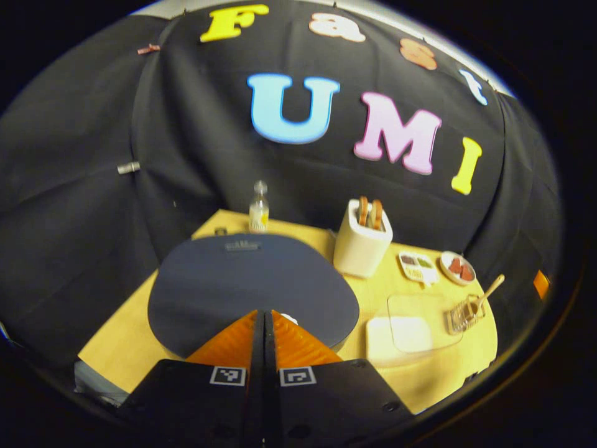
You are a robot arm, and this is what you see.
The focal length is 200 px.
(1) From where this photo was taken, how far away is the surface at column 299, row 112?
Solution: The surface at column 299, row 112 lies at roughly 0.588 m from the camera.
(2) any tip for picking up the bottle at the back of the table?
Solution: grip the body gently, keep upright
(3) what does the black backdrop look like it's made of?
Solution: It looks like fabric hung up behind the table.
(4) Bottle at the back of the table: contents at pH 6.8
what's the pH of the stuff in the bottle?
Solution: The bottle's contents are at pH 6.8.
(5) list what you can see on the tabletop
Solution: There's a dark rounded mat or board, a bottle, a white toaster-like holder with bread slices, a divided dish, a round dish with reddish pieces, a clear rectangular item, and a wire basket with a wooden-handled tool.
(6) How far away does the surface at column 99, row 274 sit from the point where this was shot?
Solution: From the look of it, the surface at column 99, row 274 is 0.482 m from the camera.
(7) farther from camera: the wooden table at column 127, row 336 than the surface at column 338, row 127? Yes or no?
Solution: no
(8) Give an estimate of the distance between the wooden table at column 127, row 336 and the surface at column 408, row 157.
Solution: From the wooden table at column 127, row 336 to the surface at column 408, row 157 it is 1.033 m.
